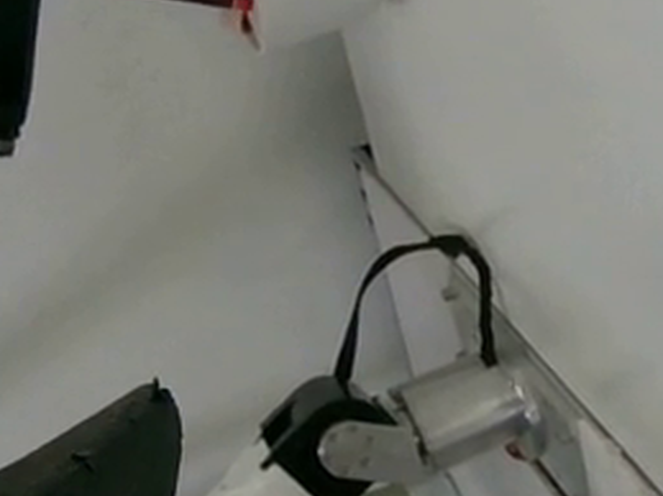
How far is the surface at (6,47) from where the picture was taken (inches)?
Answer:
20.8 in
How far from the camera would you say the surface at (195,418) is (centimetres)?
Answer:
105.4 cm
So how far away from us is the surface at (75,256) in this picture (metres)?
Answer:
0.943 m
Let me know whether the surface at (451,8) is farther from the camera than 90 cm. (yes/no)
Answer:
no
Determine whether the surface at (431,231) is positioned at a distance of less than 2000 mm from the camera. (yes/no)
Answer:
yes
